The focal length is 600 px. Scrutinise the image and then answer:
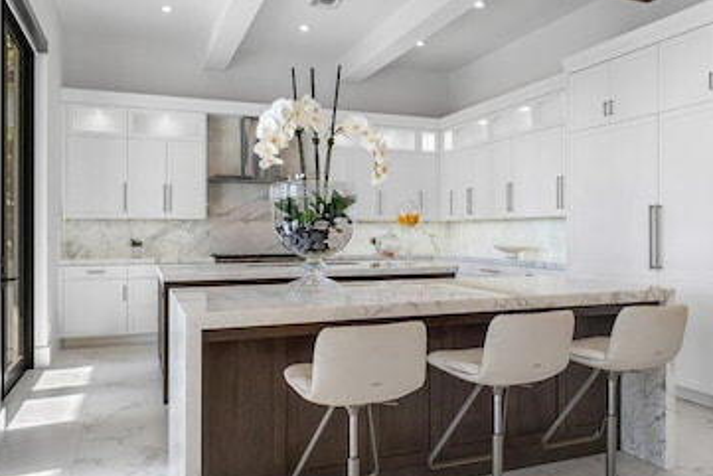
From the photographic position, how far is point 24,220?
479cm

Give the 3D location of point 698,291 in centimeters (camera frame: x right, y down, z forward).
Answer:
(222, 35, 385)

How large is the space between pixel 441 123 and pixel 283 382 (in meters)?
5.53

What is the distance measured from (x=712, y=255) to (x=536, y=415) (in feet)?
5.81

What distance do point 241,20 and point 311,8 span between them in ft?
2.43

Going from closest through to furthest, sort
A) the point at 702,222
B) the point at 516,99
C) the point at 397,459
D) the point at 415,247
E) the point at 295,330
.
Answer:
the point at 295,330
the point at 397,459
the point at 702,222
the point at 516,99
the point at 415,247

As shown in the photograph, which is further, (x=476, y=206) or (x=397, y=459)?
(x=476, y=206)

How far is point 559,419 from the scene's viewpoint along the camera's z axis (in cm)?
265

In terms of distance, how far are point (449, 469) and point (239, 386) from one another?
41.5 inches

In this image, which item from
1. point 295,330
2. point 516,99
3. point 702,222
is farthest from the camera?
point 516,99

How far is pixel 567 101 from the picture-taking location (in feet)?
16.6

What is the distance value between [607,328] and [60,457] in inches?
112

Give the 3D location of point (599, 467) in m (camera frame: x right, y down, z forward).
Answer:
(1.19, 1.12, 2.88)

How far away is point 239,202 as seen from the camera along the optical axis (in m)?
6.94

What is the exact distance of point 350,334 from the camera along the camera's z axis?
6.05ft

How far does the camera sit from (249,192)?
6.97m

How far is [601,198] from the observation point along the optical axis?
4607mm

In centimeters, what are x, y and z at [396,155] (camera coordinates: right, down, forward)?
(49, -100, 731)

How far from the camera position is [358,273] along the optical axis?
4.34 meters

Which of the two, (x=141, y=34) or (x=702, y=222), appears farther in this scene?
(x=141, y=34)

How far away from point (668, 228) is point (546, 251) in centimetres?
209

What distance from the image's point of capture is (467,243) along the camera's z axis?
7517mm

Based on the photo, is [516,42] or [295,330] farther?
[516,42]
